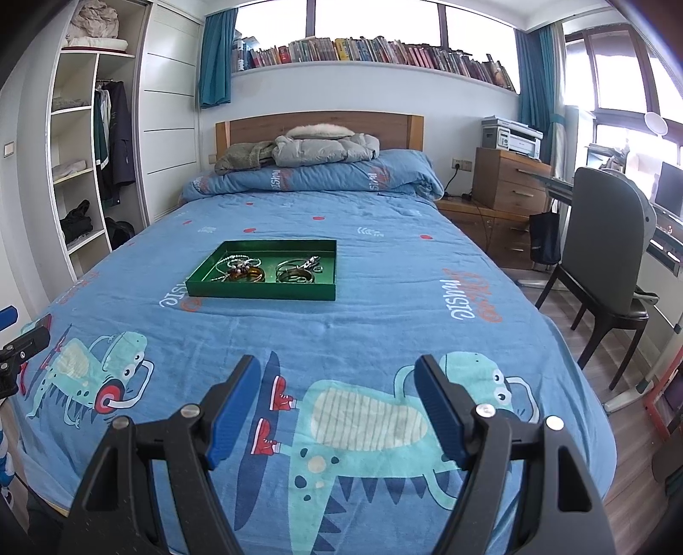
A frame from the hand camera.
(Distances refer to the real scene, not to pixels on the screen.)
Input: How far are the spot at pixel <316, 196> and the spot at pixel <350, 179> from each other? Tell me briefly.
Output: approx 0.23 metres
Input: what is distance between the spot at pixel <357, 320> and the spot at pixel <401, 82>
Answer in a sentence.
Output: I get 1.89 metres.
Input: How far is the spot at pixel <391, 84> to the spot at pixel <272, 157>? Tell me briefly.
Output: approx 1.04 metres
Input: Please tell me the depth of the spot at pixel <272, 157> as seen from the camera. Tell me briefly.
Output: 1.37 metres from the camera.
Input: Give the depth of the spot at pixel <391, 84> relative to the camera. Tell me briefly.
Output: Depth: 1.44 metres.
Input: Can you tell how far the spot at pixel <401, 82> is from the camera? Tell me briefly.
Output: 1.43 metres from the camera.
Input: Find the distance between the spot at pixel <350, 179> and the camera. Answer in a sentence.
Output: It's 1.35 metres away.
